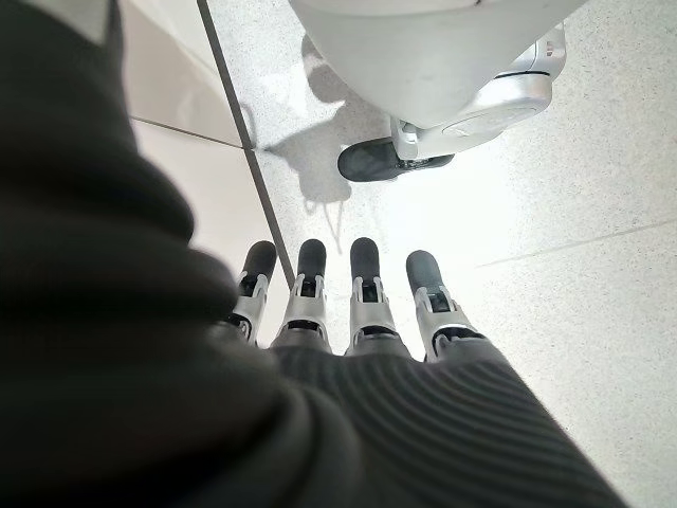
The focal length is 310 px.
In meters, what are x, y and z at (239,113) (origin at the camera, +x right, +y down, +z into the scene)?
(-0.114, -0.224, 0.497)

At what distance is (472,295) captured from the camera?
1.590 ft

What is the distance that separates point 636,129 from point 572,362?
34.4cm

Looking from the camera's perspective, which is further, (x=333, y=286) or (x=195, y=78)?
(x=333, y=286)

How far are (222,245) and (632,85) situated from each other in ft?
1.887

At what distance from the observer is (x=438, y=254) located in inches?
19.20

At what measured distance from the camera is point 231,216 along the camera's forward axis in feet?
1.248

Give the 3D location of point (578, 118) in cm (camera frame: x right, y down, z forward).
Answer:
(36.8, -19.0, 43.1)

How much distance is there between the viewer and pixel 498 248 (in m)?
0.467

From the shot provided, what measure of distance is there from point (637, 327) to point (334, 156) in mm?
518

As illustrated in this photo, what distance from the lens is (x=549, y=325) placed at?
1.566 feet

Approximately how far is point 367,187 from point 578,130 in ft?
0.972

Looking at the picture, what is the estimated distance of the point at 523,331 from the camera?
0.484 m

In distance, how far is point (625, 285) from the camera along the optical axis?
17.63 inches

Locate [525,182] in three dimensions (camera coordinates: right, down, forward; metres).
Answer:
(0.308, -0.106, 0.455)

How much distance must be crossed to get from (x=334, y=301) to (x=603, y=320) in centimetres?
40.1

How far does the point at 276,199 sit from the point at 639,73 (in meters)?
0.535

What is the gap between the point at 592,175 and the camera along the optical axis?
436 mm

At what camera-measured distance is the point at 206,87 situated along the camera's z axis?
412 mm
